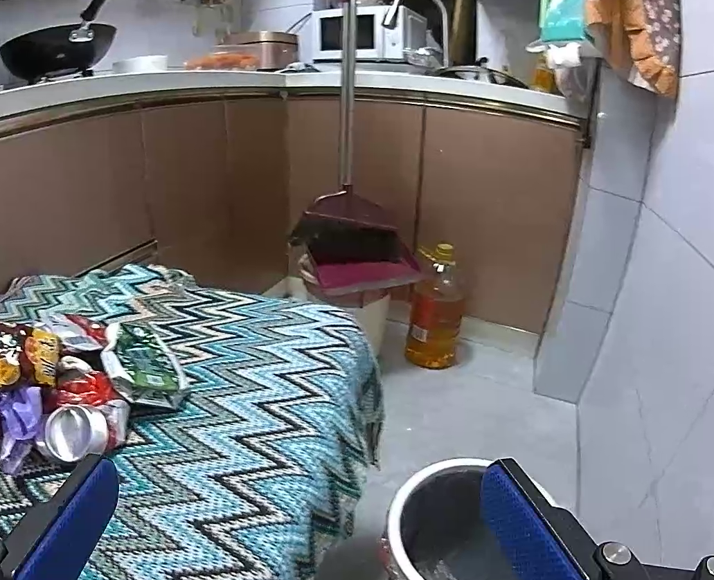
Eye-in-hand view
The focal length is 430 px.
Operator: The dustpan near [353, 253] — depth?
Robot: 111.9 centimetres
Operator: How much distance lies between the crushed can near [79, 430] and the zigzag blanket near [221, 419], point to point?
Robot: 12.3 centimetres
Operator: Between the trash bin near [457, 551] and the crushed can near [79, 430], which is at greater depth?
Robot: The trash bin
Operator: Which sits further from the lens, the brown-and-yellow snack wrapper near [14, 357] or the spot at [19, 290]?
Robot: The spot at [19, 290]
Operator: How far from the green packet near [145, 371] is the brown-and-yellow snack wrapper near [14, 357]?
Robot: 12.1 centimetres
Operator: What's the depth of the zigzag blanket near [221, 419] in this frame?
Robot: 33.9 centimetres
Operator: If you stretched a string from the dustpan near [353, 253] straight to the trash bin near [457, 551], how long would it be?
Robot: 75.9 centimetres
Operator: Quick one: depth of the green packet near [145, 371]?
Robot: 33.6 centimetres
